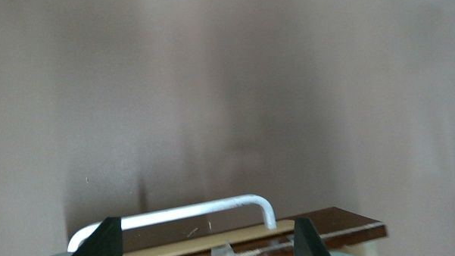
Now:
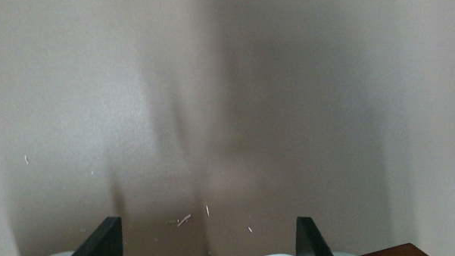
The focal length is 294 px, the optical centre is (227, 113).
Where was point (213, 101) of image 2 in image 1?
[218, 148]
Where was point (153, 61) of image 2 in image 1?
[179, 119]
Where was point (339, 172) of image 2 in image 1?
[305, 203]
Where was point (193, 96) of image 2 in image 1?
[204, 144]
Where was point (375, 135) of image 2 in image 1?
[330, 177]
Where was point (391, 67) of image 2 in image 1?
[339, 130]
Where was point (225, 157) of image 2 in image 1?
[224, 188]
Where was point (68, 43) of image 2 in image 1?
[125, 105]
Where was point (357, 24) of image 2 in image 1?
[314, 101]
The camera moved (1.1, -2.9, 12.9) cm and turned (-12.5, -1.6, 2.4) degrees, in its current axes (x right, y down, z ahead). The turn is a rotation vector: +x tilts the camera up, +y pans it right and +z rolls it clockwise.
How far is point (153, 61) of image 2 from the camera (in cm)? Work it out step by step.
Same point in image 1: (179, 119)
Lens distortion: small
Without the rotation = (179, 119) rotated by (12.5, 1.6, -2.4) degrees = (186, 56)
Disparity in x = 186 − 153 = 33 px
Pixels from centre = 186 − 227 = -41 px
Depth = (focal length × move right − pixels from centre × move ahead) / disparity = (294 × 1.1 − (-41) × 12.9) / 33 = (323.4 − (-528.9)) / 33 = 852.3 / 33 = 25.8 cm
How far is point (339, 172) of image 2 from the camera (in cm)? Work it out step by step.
Same point in image 1: (305, 203)
Lens distortion: small
Without the rotation = (305, 203) rotated by (12.5, 1.6, -2.4) degrees = (313, 133)
Disparity in y = 133 − 172 = -39 px
Pixels from centre = 133 − 113 = 20 px
Depth = (focal length × move down − pixels from centre × move ahead) / disparity = (294 × (-2.9) − 20 × 12.9) / (-39) = (-852.6 − 258) / (-39) = -1110.6 / (-39) = 28.5 cm
